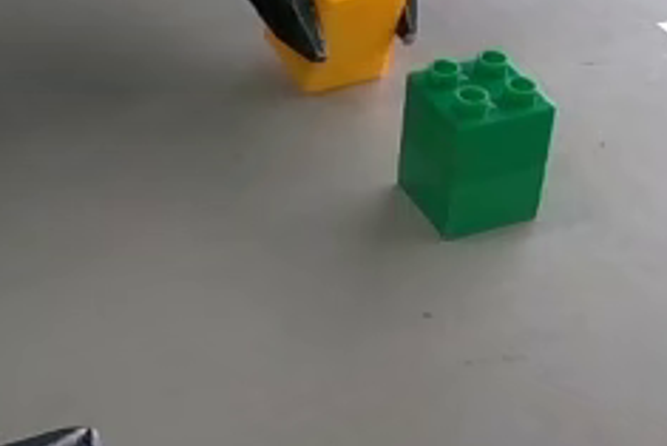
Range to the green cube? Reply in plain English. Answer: Looking through the camera, the green cube is about 28.8 centimeters away.
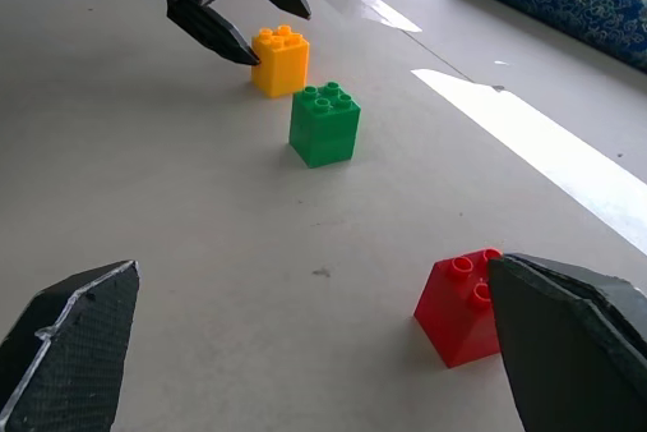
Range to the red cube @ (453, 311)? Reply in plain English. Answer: Looking through the camera, the red cube @ (453, 311) is about 20.0 centimeters away.
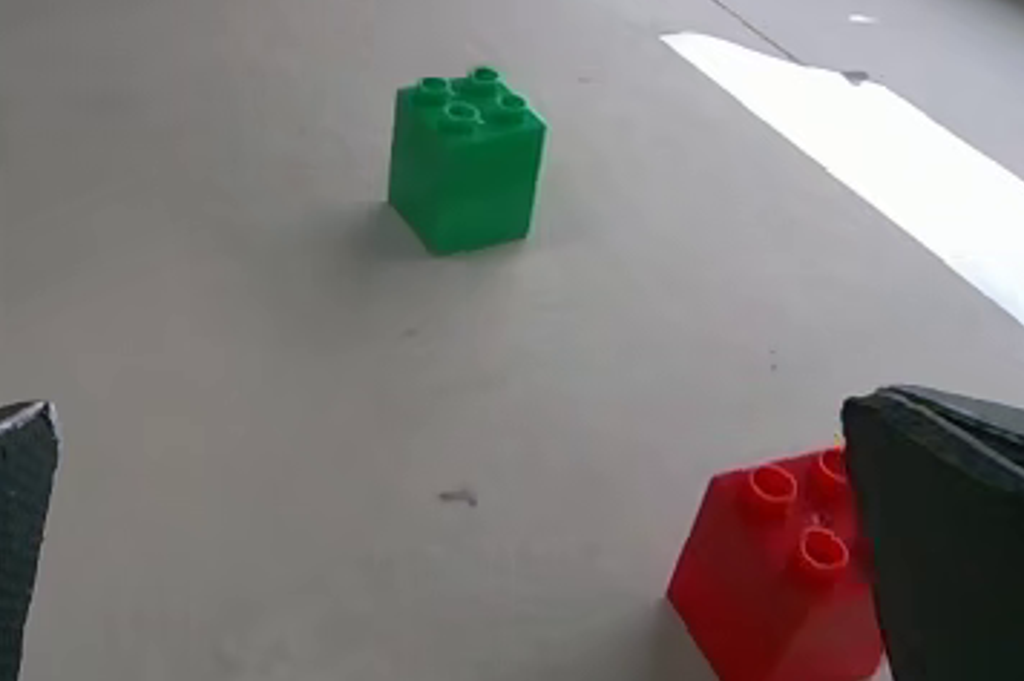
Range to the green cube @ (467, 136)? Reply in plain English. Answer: Looking through the camera, the green cube @ (467, 136) is about 28.9 centimeters away.
